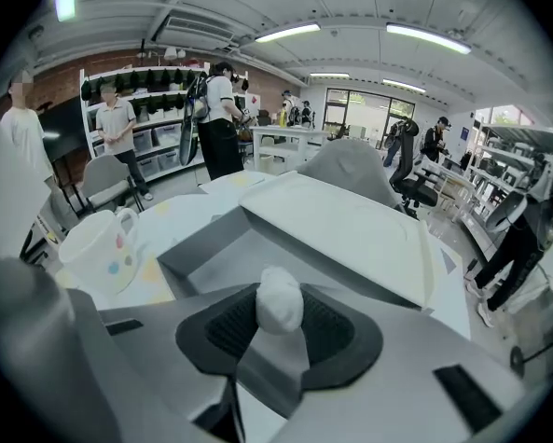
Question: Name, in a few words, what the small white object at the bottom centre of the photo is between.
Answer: the gripper's two black fingertips

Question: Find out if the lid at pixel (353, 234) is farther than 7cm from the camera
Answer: yep

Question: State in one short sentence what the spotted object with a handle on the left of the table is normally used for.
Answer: It is normally used for drinking beverages.

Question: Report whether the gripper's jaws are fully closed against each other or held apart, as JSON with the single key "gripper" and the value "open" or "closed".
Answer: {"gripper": "open"}

